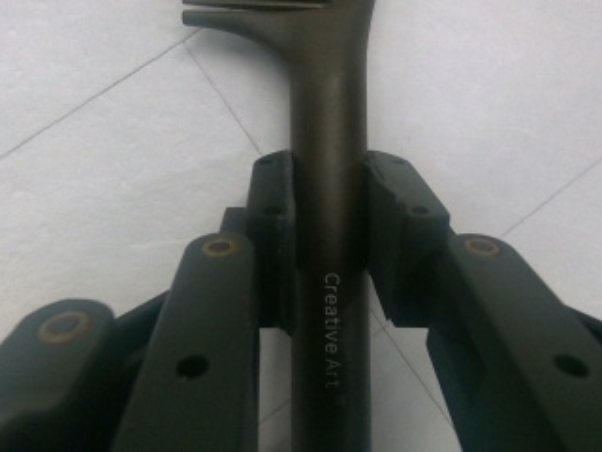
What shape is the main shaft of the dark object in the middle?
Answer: A long, smooth cylinder
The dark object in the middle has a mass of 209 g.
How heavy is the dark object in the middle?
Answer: The dark object has a mass of 209 g.
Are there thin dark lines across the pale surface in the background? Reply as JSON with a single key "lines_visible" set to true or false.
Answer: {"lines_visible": true}
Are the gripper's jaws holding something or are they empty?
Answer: The jaws are closed around a dark shaft.
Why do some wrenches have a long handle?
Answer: A longer handle gives more leverage, so a tight nut or bolt is easier to turn.
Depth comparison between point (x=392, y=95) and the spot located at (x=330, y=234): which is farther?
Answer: point (x=392, y=95)
